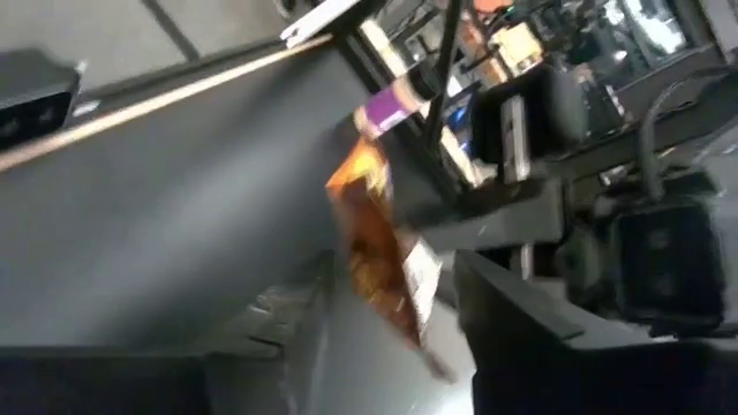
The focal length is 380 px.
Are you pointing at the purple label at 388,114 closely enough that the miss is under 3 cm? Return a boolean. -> True
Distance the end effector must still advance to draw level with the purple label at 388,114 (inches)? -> 15.1 in
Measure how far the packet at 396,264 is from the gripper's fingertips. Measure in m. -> 0.003 m
